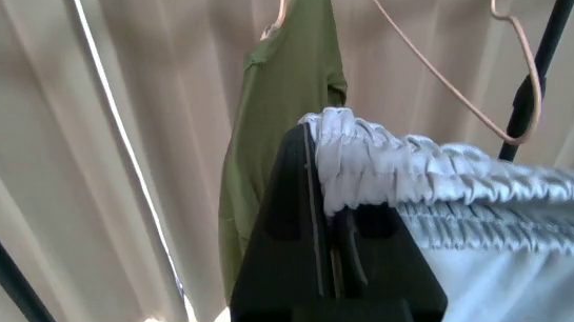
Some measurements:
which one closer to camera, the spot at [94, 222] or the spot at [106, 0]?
spot at [106, 0]
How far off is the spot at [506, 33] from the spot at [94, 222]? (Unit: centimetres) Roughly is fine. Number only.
87
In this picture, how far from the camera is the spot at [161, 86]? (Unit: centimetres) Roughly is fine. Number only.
54
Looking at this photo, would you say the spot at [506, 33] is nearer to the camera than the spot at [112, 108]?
No.
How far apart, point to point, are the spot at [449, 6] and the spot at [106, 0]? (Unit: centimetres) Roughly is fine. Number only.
55
